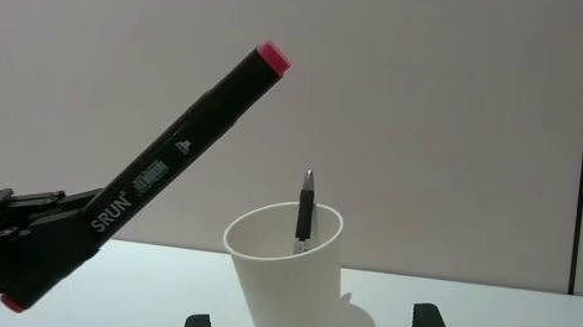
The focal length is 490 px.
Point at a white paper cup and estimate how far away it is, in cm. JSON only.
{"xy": [292, 290], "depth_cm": 33.3}
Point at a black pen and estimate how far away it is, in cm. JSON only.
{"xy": [302, 234], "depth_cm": 38.4}
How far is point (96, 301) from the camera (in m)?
0.510
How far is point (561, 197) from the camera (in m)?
0.394
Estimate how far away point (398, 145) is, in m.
0.434
